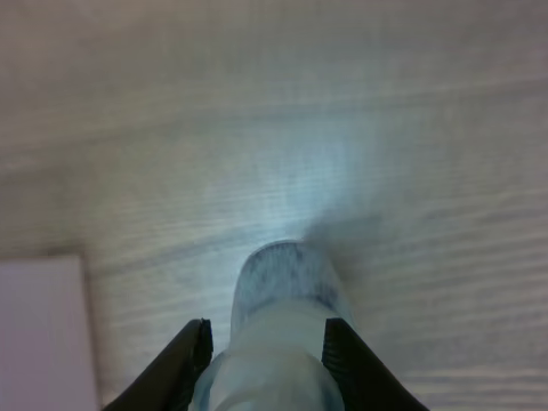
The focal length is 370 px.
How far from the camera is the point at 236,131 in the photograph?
0.303 meters

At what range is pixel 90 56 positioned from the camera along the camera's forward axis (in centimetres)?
32.2

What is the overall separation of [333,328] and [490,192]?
245 millimetres

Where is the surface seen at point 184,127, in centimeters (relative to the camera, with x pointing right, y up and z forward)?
(-7.5, 6.5, 30.7)

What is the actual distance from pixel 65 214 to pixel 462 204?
322 millimetres

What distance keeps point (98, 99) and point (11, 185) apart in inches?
4.28

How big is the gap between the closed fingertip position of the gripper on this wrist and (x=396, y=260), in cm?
21.0

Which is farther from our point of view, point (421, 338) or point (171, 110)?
point (171, 110)

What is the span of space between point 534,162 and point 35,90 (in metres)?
0.416

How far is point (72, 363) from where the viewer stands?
27.5 cm

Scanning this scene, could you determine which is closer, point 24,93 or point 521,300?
point 521,300

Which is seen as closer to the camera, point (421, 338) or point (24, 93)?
point (421, 338)

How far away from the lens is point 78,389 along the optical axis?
27.6 cm

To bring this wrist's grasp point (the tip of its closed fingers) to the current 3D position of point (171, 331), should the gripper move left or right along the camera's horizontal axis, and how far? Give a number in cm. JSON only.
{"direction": "left", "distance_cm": 7.9}

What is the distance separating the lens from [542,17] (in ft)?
0.935

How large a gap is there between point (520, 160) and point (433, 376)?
0.172m

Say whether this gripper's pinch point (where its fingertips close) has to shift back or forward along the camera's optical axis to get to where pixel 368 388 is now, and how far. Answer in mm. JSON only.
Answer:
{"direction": "back", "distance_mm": 34}

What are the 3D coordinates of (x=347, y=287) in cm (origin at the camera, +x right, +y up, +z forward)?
(5.6, -6.2, 28.4)

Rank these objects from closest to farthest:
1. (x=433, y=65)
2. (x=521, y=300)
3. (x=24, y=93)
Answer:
(x=521, y=300) → (x=433, y=65) → (x=24, y=93)

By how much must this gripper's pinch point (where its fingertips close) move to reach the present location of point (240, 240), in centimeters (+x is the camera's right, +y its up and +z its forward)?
(-2.4, 0.7, 20.0)

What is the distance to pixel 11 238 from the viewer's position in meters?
0.315

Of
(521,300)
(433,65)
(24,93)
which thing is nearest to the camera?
(521,300)

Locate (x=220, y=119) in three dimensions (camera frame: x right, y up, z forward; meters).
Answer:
(-0.044, 0.071, 0.305)

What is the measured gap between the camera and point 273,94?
0.990 feet

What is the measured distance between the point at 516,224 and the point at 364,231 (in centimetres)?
10.9

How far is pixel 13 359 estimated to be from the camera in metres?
0.221

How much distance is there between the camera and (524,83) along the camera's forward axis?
282mm
